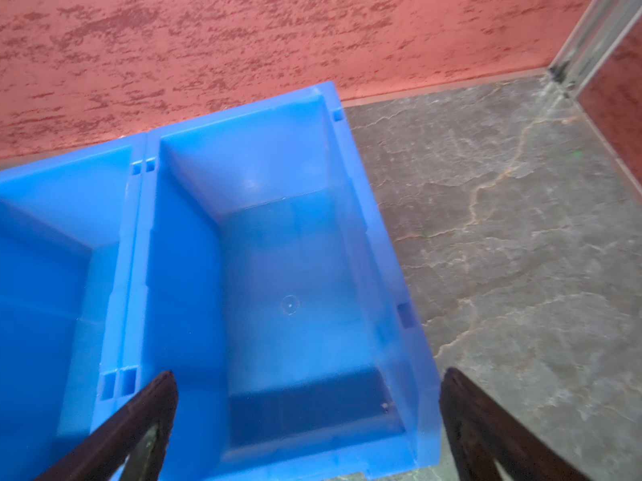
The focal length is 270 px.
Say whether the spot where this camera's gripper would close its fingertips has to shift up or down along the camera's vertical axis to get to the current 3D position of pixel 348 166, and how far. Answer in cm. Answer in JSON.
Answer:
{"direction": "up", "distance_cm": 9.2}

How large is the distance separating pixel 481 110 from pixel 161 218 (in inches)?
14.20

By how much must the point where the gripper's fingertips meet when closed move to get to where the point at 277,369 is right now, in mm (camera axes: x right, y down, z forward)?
(-30, 54, 135)

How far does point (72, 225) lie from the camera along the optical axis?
10.18 inches

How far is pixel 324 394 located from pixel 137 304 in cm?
15.2

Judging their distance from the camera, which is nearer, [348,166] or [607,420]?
[348,166]

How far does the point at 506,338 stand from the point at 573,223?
12.6cm

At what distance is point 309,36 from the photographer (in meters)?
0.306

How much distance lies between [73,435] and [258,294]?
189mm

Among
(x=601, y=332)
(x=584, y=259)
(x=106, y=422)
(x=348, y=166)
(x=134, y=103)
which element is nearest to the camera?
(x=106, y=422)

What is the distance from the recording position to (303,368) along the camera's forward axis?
0.230 metres

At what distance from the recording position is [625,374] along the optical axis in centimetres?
21.5

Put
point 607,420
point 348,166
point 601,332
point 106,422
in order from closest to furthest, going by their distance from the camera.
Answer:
1. point 106,422
2. point 348,166
3. point 607,420
4. point 601,332

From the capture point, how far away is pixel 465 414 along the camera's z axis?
8.4 cm

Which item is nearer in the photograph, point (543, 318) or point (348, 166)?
point (348, 166)

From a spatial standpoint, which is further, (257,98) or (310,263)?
(257,98)

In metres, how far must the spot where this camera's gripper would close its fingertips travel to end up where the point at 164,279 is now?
0.132

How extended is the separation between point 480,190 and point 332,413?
0.243 meters

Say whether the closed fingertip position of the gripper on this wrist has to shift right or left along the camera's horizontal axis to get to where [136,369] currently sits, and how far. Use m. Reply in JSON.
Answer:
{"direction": "left", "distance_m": 0.092}

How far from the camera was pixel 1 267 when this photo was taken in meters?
0.217

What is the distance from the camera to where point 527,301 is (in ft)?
0.789

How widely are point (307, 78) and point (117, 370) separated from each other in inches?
13.78

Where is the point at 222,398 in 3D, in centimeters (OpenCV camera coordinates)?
(-8.0, 11.9, 21.6)

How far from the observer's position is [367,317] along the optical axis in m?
0.237

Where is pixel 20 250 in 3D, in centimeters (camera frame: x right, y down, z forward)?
(-27.8, 0.9, 23.1)

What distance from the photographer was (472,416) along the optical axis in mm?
80

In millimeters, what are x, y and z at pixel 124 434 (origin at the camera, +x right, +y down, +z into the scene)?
(-51, 47, 68)
